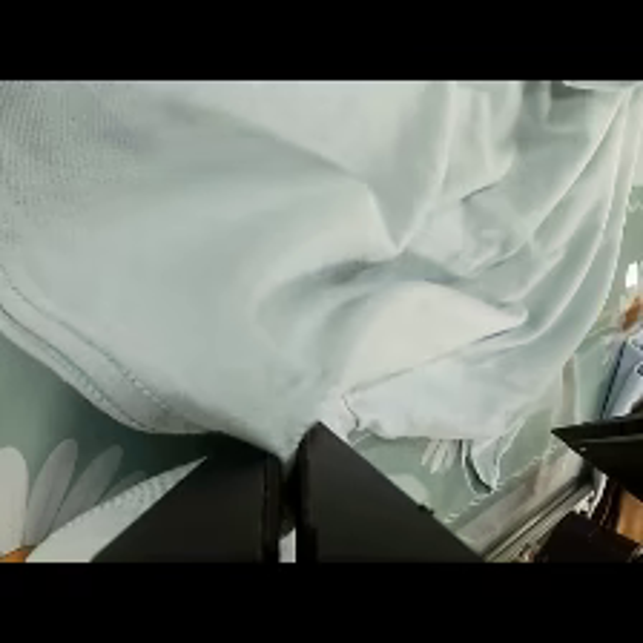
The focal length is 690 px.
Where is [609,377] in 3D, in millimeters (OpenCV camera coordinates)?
(310, 45, 689)

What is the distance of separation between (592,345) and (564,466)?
12.9 centimetres

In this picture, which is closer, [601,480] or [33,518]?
[33,518]

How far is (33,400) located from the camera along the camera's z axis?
0.766 feet

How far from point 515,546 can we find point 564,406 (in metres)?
0.134

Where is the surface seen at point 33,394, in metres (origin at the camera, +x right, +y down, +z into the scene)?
(-0.090, 0.021, 0.233)

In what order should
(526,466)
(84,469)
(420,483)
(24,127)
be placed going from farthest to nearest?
(526,466)
(420,483)
(84,469)
(24,127)

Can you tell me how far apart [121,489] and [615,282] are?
0.500 m

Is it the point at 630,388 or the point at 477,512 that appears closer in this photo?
the point at 477,512

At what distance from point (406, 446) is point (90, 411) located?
233 mm

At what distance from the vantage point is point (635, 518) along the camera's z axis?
754 millimetres

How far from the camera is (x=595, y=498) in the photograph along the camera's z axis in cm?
72.7

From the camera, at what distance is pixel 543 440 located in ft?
1.999

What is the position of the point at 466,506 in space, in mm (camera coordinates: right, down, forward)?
(127, 133, 527)

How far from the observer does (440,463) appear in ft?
1.553

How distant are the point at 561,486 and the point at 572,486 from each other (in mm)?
31

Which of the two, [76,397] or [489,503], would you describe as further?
[489,503]

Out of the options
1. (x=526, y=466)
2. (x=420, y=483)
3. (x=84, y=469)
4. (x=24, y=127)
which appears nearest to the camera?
(x=24, y=127)

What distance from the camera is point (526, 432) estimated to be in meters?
0.572

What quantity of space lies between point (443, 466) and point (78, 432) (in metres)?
0.295

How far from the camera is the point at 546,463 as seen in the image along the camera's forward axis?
2.080ft

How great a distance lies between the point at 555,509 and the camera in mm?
677

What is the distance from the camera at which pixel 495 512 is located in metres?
0.577
